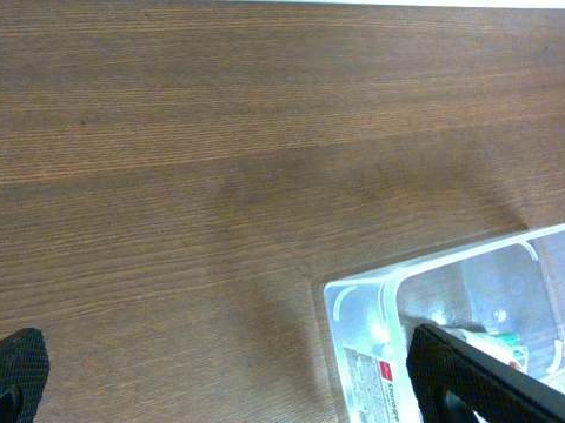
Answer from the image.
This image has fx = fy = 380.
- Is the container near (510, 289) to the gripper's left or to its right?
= right
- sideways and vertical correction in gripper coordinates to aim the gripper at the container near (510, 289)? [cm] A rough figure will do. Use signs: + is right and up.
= 30, -18
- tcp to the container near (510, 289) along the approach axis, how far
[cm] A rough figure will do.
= 26
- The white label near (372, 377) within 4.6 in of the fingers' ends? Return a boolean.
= False
